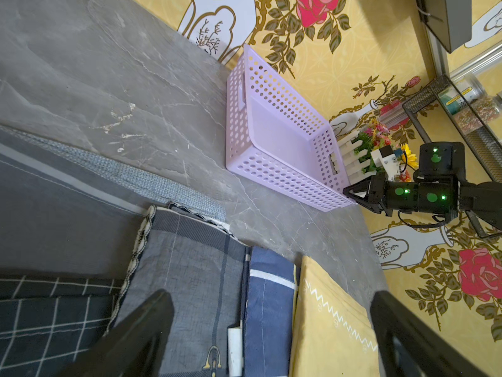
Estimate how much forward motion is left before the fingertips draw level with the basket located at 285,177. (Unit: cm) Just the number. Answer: 28.7
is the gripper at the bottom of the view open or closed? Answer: it's open
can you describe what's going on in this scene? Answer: a light purple plastic basket with holes in its sides sits on a grey marbled surface, with folded grey, blue and yellow cloths nearby. a black robot arm with green lights reaches in from the right near the basket. the wall behind is yellow with a floral pattern, and there's a dark wire rack holding some containers.
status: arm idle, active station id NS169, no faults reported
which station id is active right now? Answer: the active station id is NS169.
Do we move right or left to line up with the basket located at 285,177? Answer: right
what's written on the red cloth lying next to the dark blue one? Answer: the cloth next to the dark blue one is yellow, not red, and no writing is visible on it.
